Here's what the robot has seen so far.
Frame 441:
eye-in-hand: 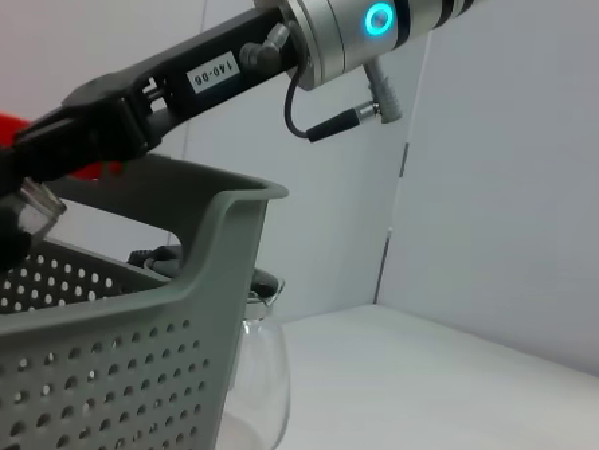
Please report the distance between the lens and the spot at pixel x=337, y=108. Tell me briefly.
That's 34.1in.

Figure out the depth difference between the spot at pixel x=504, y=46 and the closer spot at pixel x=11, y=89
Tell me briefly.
The spot at pixel x=504, y=46 is 16.5in farther back.

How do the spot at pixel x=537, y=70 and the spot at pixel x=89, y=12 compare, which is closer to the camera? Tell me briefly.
The spot at pixel x=89, y=12 is nearer.

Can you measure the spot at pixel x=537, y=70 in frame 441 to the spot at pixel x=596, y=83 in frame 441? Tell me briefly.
I'd say 2.6in.

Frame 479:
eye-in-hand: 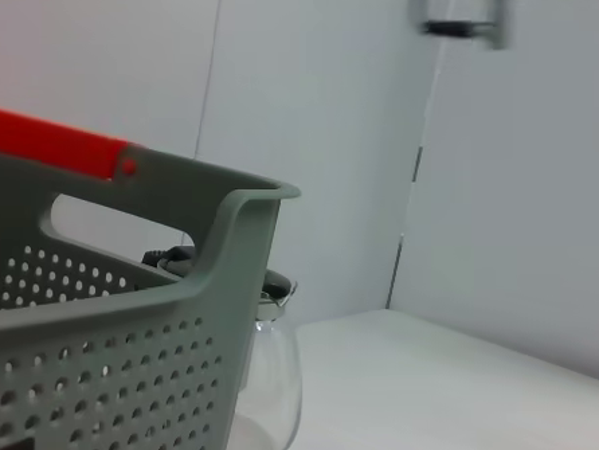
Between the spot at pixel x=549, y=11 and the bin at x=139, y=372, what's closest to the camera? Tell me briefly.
The bin at x=139, y=372 is nearer.

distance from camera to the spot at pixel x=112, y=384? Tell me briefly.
It's roughly 11.1in from the lens.

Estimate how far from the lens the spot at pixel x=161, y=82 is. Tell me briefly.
Looks like 25.0in.

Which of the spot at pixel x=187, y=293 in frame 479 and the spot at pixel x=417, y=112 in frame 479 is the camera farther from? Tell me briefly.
Looks like the spot at pixel x=417, y=112 in frame 479.

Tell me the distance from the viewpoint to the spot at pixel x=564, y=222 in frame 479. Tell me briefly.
36.8in from the camera.

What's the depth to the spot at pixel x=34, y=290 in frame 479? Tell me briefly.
18.8in from the camera.

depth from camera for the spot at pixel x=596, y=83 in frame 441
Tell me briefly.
About 35.7in from the camera.

